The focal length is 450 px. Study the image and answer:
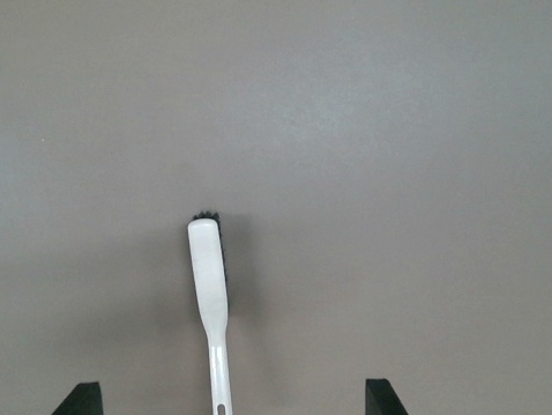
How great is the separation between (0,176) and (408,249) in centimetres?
56.4

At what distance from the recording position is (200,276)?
559 millimetres

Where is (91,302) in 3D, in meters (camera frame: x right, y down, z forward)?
(-0.259, 0.133, 0.614)

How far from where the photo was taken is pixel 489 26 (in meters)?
0.59

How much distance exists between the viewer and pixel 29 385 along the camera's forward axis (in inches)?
24.52

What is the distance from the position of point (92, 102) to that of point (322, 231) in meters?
0.35

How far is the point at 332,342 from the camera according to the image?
628 mm

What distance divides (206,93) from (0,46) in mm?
274

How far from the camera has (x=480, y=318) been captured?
628 mm

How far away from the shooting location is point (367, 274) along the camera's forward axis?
618 mm

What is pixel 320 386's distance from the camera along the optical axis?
633 mm

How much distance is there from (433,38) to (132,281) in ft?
1.69

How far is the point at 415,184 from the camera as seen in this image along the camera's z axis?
60.7 centimetres

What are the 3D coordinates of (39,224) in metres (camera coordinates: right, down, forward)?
(-0.324, 0.024, 0.602)

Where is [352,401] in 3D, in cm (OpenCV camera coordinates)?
(11.1, 28.1, 63.6)

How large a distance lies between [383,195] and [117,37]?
407mm

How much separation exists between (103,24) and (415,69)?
1.338 feet

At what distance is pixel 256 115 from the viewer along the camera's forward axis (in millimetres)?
593
